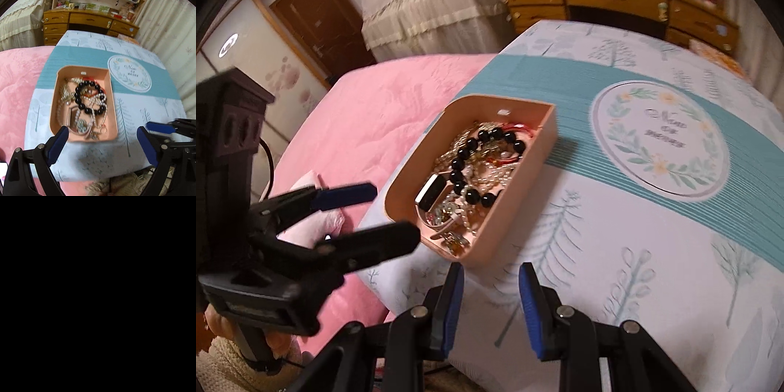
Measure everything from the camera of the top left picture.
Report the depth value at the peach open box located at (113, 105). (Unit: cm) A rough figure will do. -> 20 centimeters
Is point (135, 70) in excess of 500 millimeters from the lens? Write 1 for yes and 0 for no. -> 0
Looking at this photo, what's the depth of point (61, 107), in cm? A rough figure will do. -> 21 centimeters
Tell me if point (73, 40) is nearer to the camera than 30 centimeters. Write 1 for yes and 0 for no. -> 0
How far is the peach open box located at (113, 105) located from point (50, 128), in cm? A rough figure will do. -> 13 centimeters
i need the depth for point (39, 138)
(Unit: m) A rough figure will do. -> 0.16 meters
